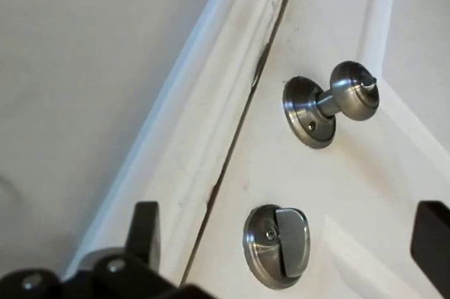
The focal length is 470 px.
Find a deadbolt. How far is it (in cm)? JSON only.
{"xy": [274, 235], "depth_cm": 35.5}
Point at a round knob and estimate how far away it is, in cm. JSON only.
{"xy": [351, 97], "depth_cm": 40.0}
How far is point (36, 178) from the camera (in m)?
0.25
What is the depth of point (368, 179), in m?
0.49
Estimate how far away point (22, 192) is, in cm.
24.1
